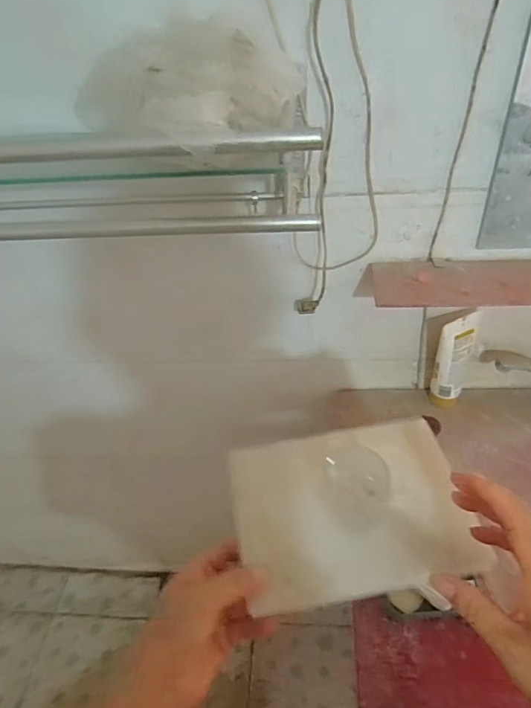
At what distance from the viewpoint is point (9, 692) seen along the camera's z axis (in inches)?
46.01

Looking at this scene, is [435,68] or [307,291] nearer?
[435,68]

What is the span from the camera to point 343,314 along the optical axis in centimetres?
70.5

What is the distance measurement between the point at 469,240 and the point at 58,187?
0.60 m

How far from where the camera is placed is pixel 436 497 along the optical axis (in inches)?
15.35

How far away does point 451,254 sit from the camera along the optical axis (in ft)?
2.05

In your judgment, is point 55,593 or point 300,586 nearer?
point 300,586

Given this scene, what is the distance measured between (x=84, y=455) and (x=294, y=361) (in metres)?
0.76

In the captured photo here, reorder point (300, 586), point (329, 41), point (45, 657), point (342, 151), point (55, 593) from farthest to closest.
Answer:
point (55, 593) → point (45, 657) → point (342, 151) → point (329, 41) → point (300, 586)

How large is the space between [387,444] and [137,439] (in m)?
1.08

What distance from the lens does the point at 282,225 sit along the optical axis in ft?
1.61

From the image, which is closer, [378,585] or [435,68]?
[378,585]

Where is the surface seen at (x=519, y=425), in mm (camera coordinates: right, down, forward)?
(422, 117, 742)

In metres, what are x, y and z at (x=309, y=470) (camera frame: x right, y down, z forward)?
(0.040, 0.104, 0.404)

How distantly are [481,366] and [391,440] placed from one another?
1.203 ft

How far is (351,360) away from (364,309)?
0.361ft

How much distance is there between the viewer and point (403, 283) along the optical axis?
0.58 meters

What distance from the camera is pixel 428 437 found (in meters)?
0.42

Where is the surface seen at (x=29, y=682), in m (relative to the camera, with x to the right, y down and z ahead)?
(-0.603, 0.837, 1.184)

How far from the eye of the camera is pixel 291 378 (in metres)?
0.87

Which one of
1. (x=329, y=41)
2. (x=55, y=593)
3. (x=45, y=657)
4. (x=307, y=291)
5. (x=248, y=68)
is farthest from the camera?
(x=55, y=593)

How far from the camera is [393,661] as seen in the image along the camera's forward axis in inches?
20.58

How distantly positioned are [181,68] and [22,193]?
376 millimetres
